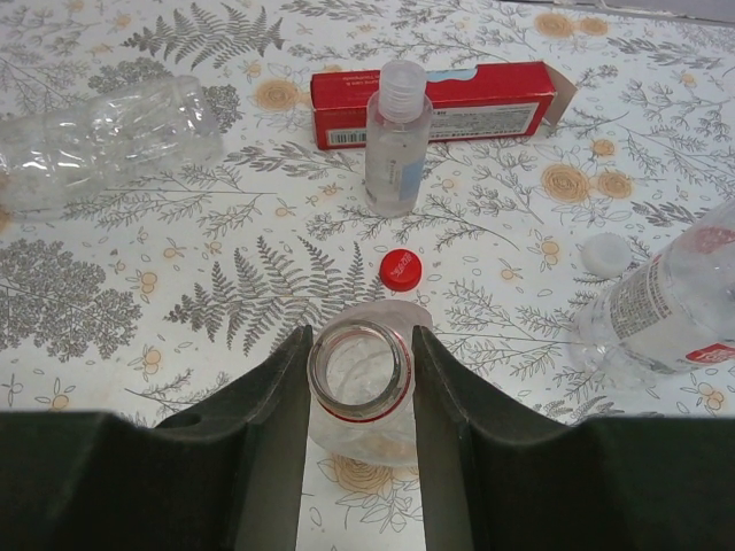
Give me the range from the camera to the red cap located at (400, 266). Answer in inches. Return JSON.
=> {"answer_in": 12.5}
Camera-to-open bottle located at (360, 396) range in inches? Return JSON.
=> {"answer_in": 5.1}
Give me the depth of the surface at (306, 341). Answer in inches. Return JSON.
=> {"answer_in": 5.1}
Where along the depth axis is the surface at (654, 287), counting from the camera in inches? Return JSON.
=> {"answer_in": 8.5}
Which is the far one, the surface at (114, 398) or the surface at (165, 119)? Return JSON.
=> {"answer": "surface at (165, 119)"}
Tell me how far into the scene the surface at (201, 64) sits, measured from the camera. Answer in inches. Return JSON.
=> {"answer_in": 16.6}
